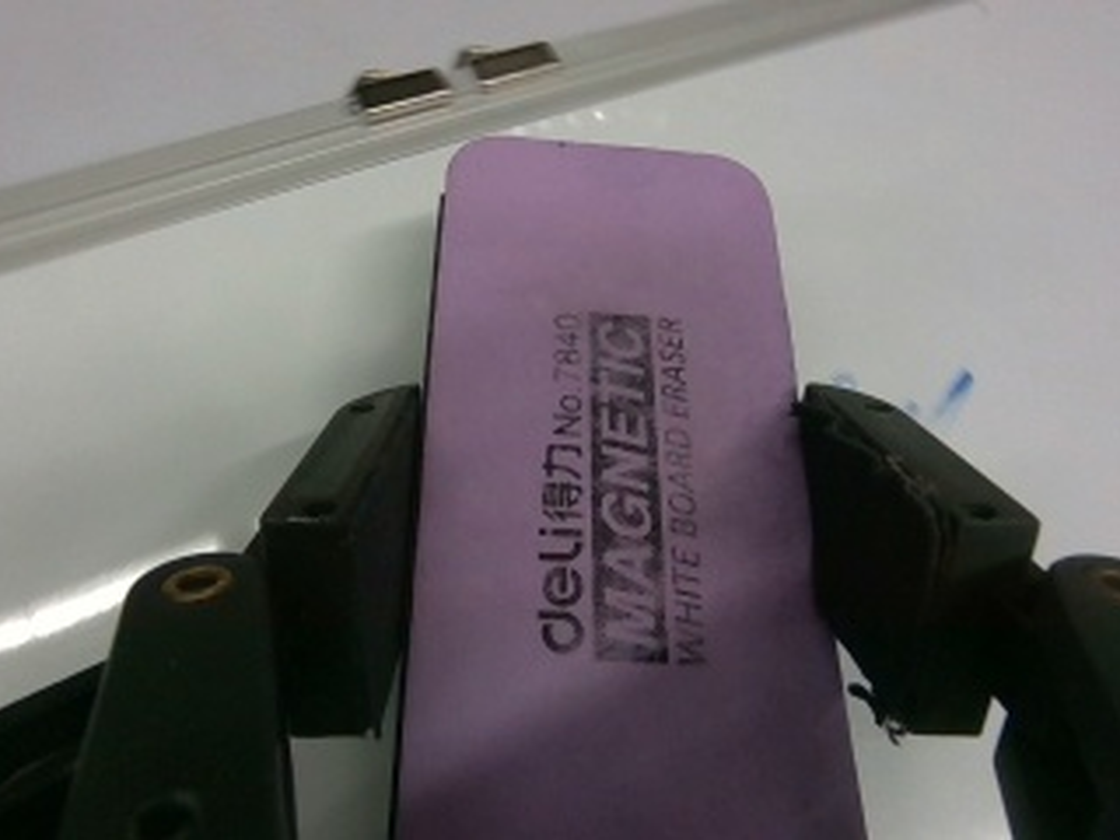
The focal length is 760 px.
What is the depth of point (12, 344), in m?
0.126
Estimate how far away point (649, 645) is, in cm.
7.9
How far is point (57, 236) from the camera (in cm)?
13.5
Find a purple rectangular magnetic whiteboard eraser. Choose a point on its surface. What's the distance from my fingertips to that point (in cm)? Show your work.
Where the fingertips would meet: pixel (603, 471), depth ~ 11.4 cm
Purple rectangular magnetic whiteboard eraser: pixel (624, 691), depth ~ 7.7 cm
Ahead = object depth - fingertip depth = 7.7 - 11.4 = -3.7 cm
Right of the fingertips ~ -0.1 cm
Down from the fingertips ~ 2.0 cm
Straight-line distance = sqrt(ahead**2 + right**2 + down**2) = sqrt((-3.7)**2 + (-0.1)**2 + 2.0**2) = 4.2 cm
